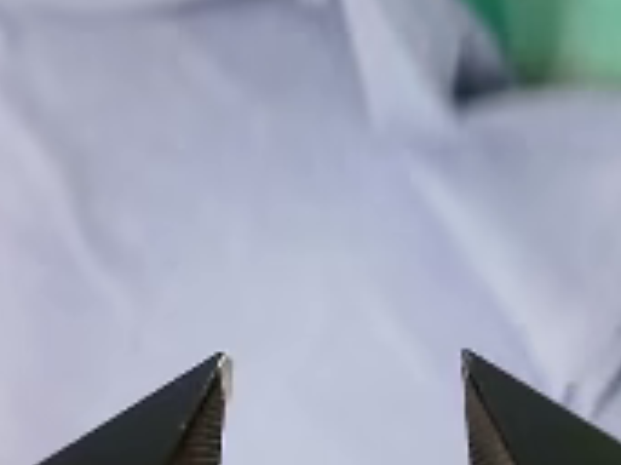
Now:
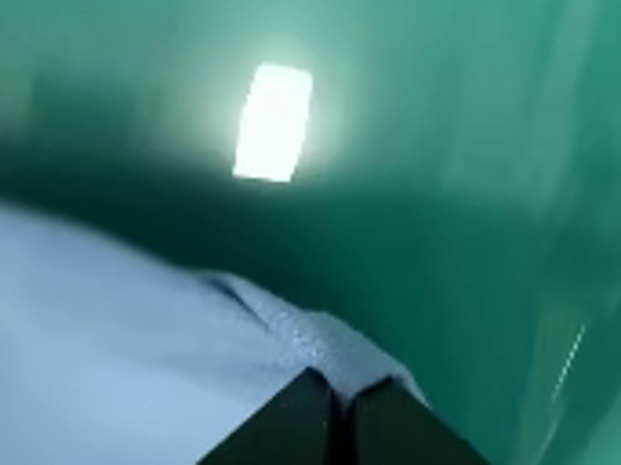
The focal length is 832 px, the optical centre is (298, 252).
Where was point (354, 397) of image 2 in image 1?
on the gripper
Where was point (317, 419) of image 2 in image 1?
on the gripper
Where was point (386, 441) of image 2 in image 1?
on the gripper
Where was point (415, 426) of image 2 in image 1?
on the gripper
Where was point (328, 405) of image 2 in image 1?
on the gripper
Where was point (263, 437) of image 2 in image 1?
on the gripper
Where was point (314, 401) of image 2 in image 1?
on the gripper
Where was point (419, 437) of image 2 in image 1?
on the gripper
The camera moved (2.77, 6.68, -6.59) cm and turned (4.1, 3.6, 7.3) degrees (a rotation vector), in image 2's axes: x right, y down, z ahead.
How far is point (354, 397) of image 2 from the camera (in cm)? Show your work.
In image 1: it moves with the camera, so can't triangulate
Estimated depth ≈ 14.6 cm
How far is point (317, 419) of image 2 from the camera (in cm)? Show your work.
In image 1: it moves with the camera, so can't triangulate
Estimated depth ≈ 13.1 cm
